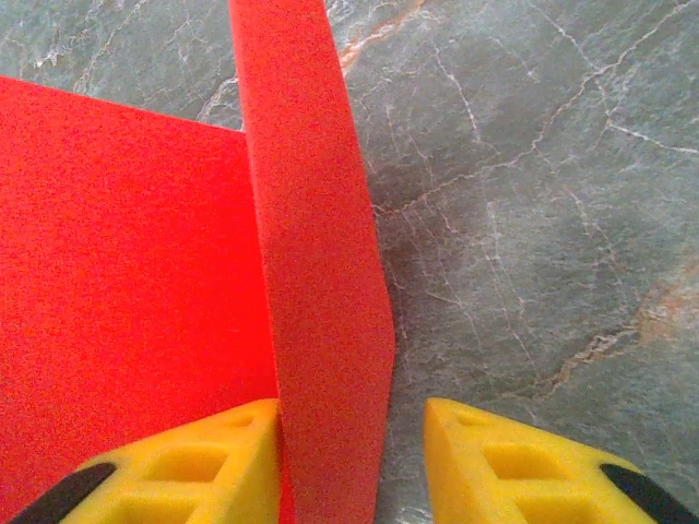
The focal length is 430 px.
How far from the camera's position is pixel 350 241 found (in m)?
0.086

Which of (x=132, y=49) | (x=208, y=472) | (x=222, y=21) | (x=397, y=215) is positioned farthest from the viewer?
(x=132, y=49)

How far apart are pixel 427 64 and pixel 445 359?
83 mm

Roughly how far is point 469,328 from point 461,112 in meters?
0.058

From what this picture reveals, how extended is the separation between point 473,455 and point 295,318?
0.120 feet

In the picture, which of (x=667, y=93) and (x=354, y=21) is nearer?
(x=667, y=93)

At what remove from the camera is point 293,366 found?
77 millimetres

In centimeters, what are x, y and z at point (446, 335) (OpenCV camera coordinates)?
(2.5, 2.1, 11.7)

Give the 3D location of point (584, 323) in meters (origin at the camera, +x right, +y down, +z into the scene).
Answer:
(0.055, 0.016, 0.101)

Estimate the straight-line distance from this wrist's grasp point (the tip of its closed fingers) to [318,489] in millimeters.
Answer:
18

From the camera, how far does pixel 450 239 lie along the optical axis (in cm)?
11.7

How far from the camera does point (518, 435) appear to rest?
7.3cm

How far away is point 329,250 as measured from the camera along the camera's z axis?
80 millimetres

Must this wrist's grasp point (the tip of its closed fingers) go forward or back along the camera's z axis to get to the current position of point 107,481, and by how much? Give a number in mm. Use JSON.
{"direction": "back", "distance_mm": 34}

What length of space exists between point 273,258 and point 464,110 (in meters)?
0.075

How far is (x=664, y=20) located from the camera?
0.095m

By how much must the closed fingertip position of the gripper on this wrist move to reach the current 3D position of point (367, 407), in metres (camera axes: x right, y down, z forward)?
(0.003, 0.002, 0.012)

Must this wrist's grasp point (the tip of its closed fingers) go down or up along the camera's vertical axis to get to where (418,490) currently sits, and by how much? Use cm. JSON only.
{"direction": "down", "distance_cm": 3.0}

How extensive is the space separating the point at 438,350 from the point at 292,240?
0.064 m

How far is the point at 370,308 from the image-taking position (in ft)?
0.327

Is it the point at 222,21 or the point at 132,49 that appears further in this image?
the point at 132,49

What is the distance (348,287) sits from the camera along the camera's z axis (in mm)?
89

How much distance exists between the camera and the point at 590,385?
100 mm

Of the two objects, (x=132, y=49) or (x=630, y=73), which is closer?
(x=630, y=73)

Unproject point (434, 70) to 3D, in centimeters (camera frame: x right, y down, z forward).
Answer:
(2.3, -5.3, 12.0)

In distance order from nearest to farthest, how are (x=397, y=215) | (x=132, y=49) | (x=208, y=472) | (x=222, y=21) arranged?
(x=208, y=472), (x=397, y=215), (x=222, y=21), (x=132, y=49)

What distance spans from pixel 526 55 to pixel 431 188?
4.1cm
